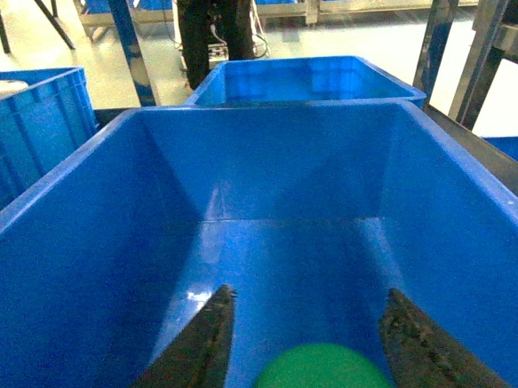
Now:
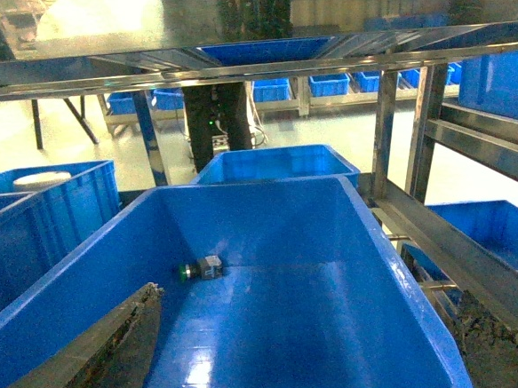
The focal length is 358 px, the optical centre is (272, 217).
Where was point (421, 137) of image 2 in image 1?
[487, 49]
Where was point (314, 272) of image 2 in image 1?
[351, 231]
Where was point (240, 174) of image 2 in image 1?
[246, 92]
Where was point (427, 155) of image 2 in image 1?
[487, 76]
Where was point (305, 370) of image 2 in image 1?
out of view
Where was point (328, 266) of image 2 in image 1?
[369, 224]
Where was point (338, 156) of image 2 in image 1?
[382, 72]
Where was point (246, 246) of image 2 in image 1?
[263, 193]
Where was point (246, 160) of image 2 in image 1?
[254, 73]
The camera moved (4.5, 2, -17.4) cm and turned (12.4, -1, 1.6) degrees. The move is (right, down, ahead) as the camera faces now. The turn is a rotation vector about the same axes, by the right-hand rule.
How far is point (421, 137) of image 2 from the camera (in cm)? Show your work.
Same point in image 1: (487, 49)
Lens distortion: small
With the camera's turn undone = (487, 49) rotated by (-12.4, 1, -1.6) degrees = (476, 129)
Shift in x = 476 - 421 = 55 px
Pixels from centre = 476 - 272 = 204 px
Depth = (focal length * move right - pixels from centre * move ahead) / shift = (358 * 4.5 - 204 * (-17.4)) / 55 = (1611 - (-3549.6)) / 55 = 5160.6 / 55 = 93.8 cm
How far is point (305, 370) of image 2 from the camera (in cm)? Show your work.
Same point in image 1: out of view, so can't triangulate
Depth ≈ 44.6 cm
